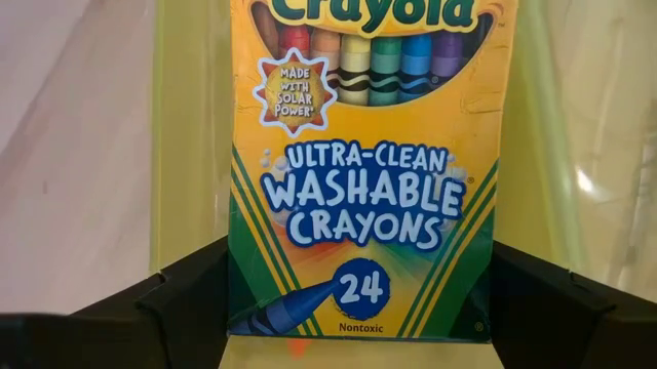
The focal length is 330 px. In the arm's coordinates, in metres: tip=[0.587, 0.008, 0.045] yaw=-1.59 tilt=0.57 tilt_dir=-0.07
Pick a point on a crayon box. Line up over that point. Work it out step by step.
Crayon box: pixel (364, 174)
Where the gripper would land: (357, 242)
Offset right in the picture ~ -0.002 m
Offset up in the picture ~ 0.015 m
Picture right, in the arm's axes = (cos(yaw), sin(yaw)) = (cos(-1.59), sin(-1.59)) = (-0.019, -1.000)
Picture up, in the arm's axes = (-sin(yaw), cos(yaw)) = (1.000, -0.019)
Move = offset right * picture right + offset up * picture up = -0.002 * (-0.019, -1.000) + 0.015 * (1.000, -0.019) = (0.015, 0.002) m
Goal = tip + move = (0.587, 0.008) + (0.015, 0.002) = (0.602, 0.010) m
Length of the move = sqrt(0.015**2 + 0.002**2) = 0.015 m
Lined up before the move (within 0.02 m)? 0.015 < 0.02, so yes
